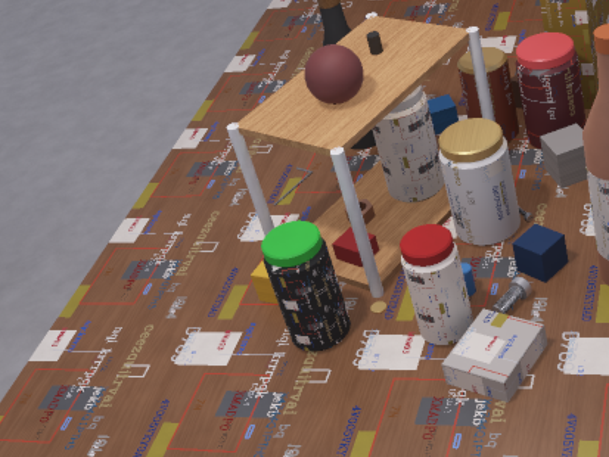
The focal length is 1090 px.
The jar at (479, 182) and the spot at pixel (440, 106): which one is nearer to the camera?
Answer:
The nearer one is the jar at (479, 182).
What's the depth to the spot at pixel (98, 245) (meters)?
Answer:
Roughly 2.76 metres.
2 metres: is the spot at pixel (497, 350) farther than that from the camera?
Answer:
Nope.
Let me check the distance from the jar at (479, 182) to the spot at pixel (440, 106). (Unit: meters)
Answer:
Around 0.29 metres, point to point.
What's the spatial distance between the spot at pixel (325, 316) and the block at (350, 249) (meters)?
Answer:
Around 0.13 metres.
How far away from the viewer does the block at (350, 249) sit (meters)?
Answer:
1.30 metres.
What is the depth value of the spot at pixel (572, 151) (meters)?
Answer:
Maybe 1.32 metres.
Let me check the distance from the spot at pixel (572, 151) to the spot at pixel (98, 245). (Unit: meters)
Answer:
1.67 metres or so.
